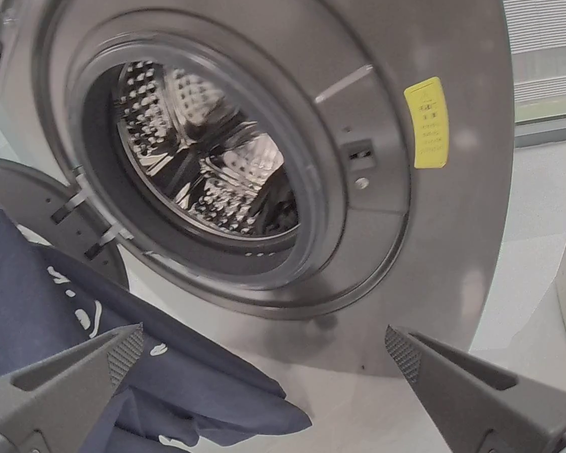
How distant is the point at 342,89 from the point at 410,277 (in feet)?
0.574

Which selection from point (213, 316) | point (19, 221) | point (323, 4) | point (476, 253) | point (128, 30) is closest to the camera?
point (323, 4)

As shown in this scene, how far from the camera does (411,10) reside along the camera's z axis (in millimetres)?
95

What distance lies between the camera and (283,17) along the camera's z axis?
0.386ft

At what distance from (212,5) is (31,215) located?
1.215ft

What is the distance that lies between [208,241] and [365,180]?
294 millimetres

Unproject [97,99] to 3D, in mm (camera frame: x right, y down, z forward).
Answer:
(-205, -139, 227)

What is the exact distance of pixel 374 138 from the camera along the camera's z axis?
0.155 metres

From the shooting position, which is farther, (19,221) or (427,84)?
(19,221)

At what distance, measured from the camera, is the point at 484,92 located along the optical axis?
0.109 m

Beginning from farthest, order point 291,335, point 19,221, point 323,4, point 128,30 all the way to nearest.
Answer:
point 291,335, point 19,221, point 128,30, point 323,4

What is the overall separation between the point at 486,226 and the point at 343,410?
438mm

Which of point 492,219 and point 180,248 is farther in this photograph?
point 180,248

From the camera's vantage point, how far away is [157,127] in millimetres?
521

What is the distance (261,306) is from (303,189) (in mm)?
239

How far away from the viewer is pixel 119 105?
10.83 inches

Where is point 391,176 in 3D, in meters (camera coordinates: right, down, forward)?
(0.074, -0.033, 0.169)

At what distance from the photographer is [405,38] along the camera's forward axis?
0.345 feet

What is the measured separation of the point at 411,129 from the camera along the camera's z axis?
138 mm

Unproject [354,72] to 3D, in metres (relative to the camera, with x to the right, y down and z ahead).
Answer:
(0.042, -0.084, 0.129)

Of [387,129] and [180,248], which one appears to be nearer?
[387,129]

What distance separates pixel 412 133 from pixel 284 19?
3.86 inches

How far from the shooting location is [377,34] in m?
0.108
